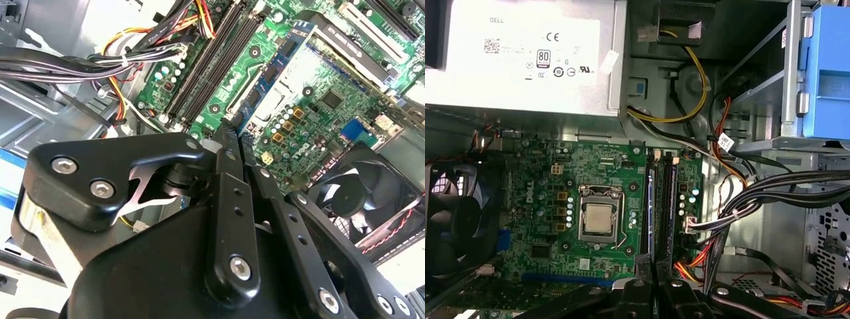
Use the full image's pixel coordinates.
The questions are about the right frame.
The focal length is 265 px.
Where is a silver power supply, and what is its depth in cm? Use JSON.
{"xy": [525, 53], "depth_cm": 17.0}
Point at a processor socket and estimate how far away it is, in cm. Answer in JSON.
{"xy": [601, 218], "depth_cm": 30.5}
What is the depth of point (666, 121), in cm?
28.8
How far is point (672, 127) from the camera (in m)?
0.317
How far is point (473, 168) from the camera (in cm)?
22.5
